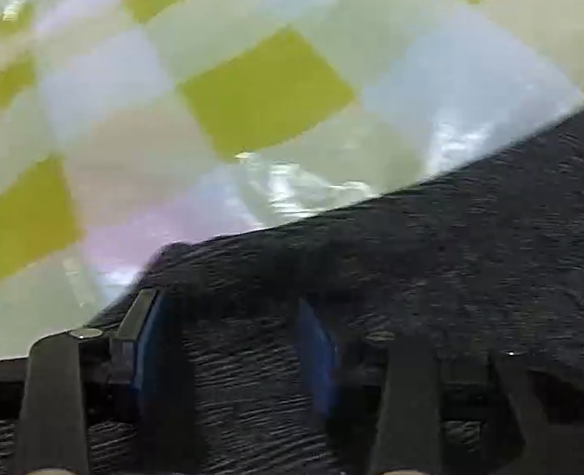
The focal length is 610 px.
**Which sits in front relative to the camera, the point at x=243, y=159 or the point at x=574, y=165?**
the point at x=574, y=165

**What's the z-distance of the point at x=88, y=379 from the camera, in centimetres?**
9.5 centimetres

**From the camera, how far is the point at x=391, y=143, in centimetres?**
18.7 centimetres

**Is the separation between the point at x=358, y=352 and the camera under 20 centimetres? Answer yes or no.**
yes

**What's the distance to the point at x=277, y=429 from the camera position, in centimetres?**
13.9 centimetres

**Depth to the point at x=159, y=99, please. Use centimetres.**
23.3 centimetres

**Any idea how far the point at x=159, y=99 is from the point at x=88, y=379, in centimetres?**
16.0 centimetres

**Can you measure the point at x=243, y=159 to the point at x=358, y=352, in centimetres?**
11.1 centimetres

